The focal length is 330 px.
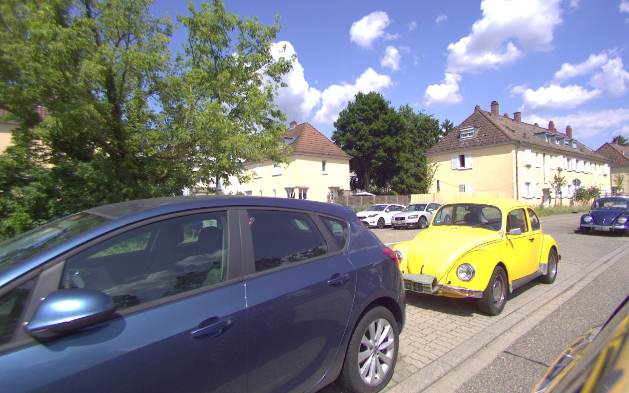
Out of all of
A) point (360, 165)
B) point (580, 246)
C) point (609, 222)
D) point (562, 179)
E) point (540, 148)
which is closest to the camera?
point (580, 246)

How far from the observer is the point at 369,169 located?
41537 mm

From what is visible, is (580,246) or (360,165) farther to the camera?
(360,165)

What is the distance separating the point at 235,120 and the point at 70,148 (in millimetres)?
5215

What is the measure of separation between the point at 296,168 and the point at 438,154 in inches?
602

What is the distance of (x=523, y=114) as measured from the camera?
37.0 m

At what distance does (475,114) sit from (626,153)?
1501 inches

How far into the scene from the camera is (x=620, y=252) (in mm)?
8625

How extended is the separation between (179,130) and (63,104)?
3126 millimetres

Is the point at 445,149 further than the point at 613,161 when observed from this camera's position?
No

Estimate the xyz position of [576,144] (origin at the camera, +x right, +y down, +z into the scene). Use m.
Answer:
(32.49, -5.60, 39.66)

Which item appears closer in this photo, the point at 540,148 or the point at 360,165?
the point at 540,148

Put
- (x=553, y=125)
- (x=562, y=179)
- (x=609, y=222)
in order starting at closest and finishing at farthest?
(x=609, y=222), (x=562, y=179), (x=553, y=125)

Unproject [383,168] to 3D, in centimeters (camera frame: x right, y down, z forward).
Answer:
(976, -311, 4335)

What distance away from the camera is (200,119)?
9.82 m

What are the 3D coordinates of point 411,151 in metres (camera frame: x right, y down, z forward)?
(16.61, -6.46, 53.06)

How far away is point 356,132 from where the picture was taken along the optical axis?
37969 mm

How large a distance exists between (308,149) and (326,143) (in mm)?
3675

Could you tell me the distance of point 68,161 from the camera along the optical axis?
920cm

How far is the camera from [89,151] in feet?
38.7

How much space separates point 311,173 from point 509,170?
18263 millimetres

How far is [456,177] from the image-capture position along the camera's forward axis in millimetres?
33020

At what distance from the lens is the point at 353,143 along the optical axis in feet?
139
